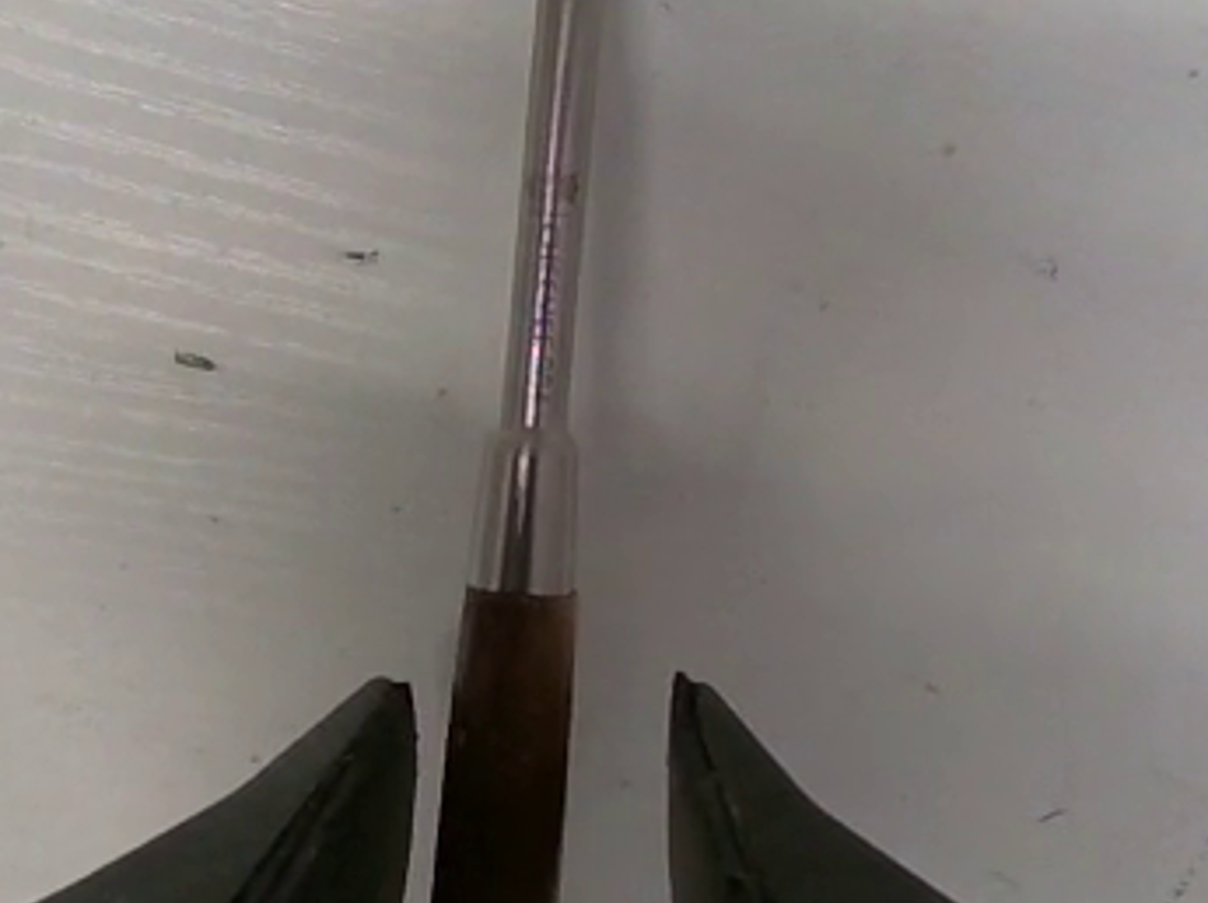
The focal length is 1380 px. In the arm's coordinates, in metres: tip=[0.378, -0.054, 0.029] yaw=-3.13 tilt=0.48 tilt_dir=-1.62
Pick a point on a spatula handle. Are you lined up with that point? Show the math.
Spatula handle: at (533, 225)
Going straight down, the gripper lands at: (538, 715)
Offset right in the picture: about 0.001 m
Offset up in the picture: about 0.050 m
Picture right, in the arm's axes = (cos(yaw), sin(yaw)) = (cos(-3.13), sin(-3.13)) = (-1.000, -0.012)
Picture up, in the arm's axes = (-sin(yaw), cos(yaw)) = (0.012, -1.000)
Move = offset right * picture right + offset up * picture up = 0.001 * (-1.000, -0.012) + 0.050 * (0.012, -1.000) = (0.000, -0.050) m
New position = tip + move = (0.378, -0.054) + (0.000, -0.050) = (0.378, -0.104) m
Length of the move = sqrt(0.000^2 + (-0.050)^2) = 0.050 m
Lined up (within 0.02 m)? 0.050 >= 0.02, so no
